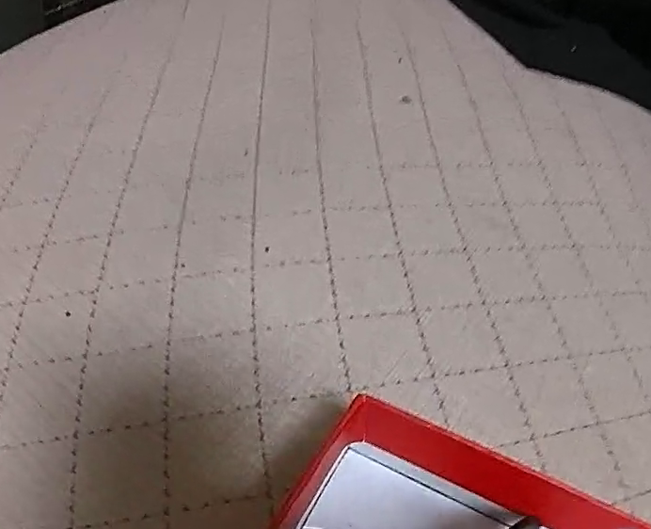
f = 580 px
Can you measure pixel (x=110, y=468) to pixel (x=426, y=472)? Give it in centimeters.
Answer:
10.9 centimeters
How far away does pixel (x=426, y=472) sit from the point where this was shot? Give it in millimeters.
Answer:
181 millimeters
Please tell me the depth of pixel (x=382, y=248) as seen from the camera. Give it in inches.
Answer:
10.7 inches
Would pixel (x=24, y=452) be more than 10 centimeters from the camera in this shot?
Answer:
yep
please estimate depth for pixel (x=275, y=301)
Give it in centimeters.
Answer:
24.0 centimeters
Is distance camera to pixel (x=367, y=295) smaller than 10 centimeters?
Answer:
nope
